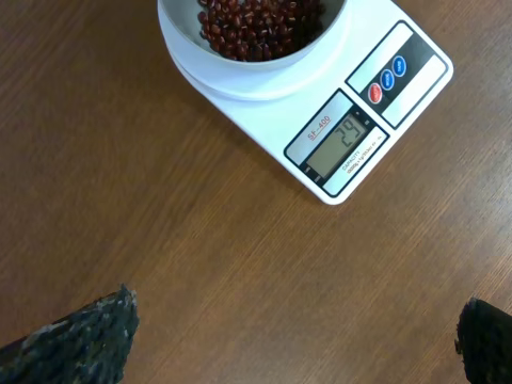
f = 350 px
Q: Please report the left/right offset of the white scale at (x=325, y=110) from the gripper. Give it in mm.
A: right 18 mm
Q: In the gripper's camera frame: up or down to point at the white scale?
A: up
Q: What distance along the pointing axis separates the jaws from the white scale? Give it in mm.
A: 200 mm
